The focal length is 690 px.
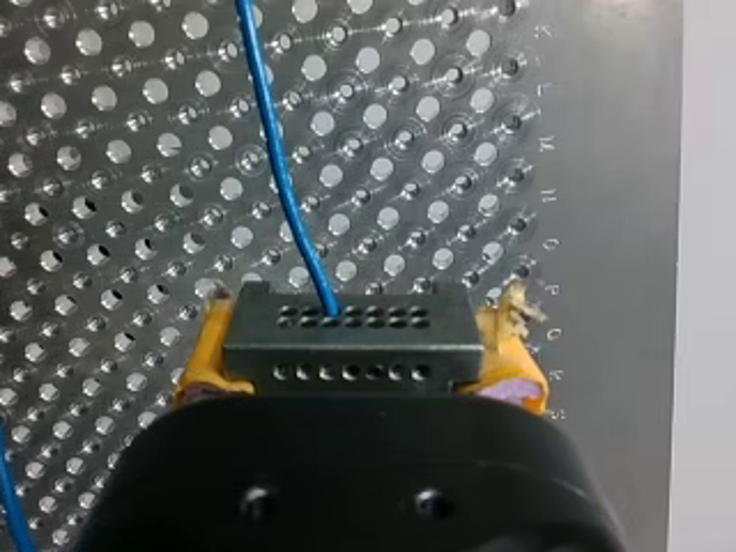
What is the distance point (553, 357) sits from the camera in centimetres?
29.8

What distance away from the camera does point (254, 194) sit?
0.273 meters

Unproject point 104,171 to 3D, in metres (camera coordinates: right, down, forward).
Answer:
(-0.104, -0.041, 0.271)

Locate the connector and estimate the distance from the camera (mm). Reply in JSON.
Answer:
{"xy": [348, 330], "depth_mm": 119}

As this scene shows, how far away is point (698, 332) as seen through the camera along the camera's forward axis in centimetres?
29.8

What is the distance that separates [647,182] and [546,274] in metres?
0.052

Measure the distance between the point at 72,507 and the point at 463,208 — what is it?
0.235 metres

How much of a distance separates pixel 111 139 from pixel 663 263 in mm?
224

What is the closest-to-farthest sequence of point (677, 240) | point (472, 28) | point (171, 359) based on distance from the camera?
point (472, 28), point (677, 240), point (171, 359)

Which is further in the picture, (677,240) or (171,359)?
(171,359)

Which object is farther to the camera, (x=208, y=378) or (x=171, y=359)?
(x=171, y=359)

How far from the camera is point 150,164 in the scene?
269mm

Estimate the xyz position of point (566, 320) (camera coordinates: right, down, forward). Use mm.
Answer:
(83, 19, 291)

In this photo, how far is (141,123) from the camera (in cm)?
26.5

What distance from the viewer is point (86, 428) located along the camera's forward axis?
1.030ft

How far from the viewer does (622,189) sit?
27.1 centimetres

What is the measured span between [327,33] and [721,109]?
0.150 meters

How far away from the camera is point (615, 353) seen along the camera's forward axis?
29.6 cm
